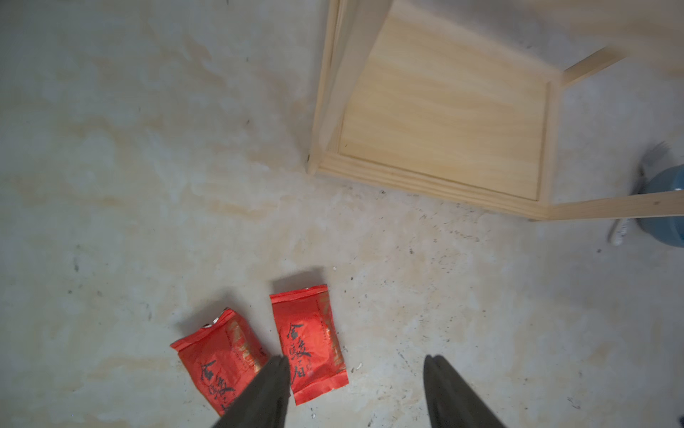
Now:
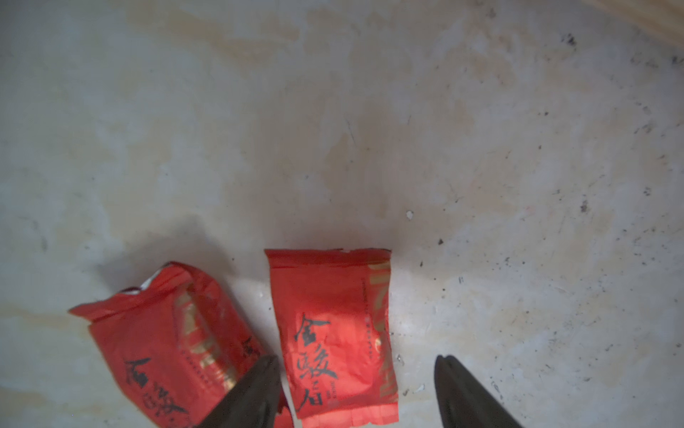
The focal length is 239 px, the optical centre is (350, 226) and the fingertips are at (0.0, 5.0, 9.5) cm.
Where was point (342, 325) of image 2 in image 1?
[310, 326]
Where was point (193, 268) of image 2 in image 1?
[235, 311]
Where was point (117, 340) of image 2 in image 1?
[196, 355]
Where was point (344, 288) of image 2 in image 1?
[308, 306]
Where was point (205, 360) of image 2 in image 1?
[245, 353]
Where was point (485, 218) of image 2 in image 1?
[369, 264]
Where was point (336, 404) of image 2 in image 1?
[312, 374]
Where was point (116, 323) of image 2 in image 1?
[194, 347]
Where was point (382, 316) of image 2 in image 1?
[329, 319]
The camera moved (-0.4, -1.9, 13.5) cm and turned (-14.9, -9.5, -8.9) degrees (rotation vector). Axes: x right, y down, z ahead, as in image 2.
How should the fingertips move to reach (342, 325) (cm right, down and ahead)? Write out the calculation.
In image 1: (310, 326)
Lens distortion: small, but non-square pixels can throw off triangulation
Depth ≈ 10.5 cm
Right of the camera ≈ -0.4 cm
Down from the camera ≈ 4.1 cm
From the fingertips = (right, down, depth) − fingertips = (-0.4, 4.1, 10.5) − (0.0, 5.0, 9.5) = (-0.4, -0.9, 1.0) cm
Between the fingers? maybe
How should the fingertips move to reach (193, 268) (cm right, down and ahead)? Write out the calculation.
In image 1: (235, 311)
Lens distortion: small
With the camera's turn undone = (235, 311) rotated by (14.9, 9.5, 8.9) degrees = (279, 229)
Disparity in x = 279 − 193 = 86 px
Pixels from centre = 279 − 350 = -71 px
Depth = (focal length × move right − pixels from centre × move ahead) / disparity = (239 × (-0.4) − (-71) × 13.5) / 86 = (-95.6 − (-958.5)) / 86 = 862.9 / 86 = 10.0 cm
Right of the camera ≈ -6.5 cm
Down from the camera ≈ 1.6 cm
From the fingertips = (right, down, depth) − fingertips = (-6.5, 1.6, 10.0) − (0.0, 5.0, 9.5) = (-6.5, -3.4, 0.5) cm
Between the fingers? no
